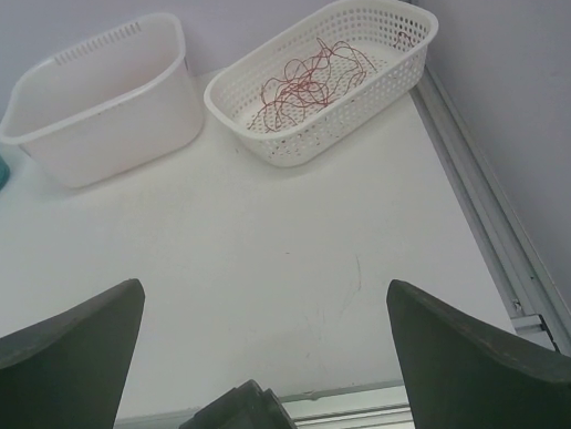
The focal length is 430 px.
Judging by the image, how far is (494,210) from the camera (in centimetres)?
54.5

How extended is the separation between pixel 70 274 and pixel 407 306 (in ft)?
2.110

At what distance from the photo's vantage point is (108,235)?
0.681 metres

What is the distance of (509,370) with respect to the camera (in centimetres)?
7.2

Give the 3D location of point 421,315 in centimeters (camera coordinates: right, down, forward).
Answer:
(3.5, 2.6, 11.3)

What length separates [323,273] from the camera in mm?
528

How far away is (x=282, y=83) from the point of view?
2.602 ft

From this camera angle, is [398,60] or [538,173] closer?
[538,173]

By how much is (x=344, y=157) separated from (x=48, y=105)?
61.4 cm

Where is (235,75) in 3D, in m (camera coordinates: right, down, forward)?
(-0.087, -0.237, 0.746)

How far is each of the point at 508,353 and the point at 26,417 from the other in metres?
0.088

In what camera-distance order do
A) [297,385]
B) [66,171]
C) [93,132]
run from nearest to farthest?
[297,385], [93,132], [66,171]

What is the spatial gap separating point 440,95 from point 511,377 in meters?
0.695

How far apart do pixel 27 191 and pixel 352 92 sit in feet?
2.156

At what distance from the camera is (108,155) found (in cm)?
72.8

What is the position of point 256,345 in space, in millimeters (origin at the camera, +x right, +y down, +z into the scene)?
(-34, 150, 490)

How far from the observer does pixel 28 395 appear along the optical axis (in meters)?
0.073

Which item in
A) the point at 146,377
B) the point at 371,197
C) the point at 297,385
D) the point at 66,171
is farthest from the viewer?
the point at 66,171

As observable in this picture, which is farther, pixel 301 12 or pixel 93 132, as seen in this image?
pixel 301 12

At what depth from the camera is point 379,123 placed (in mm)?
676

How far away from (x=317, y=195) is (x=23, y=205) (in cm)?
58.0

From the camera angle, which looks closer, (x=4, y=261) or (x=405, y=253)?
(x=405, y=253)

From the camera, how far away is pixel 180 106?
71.8 cm
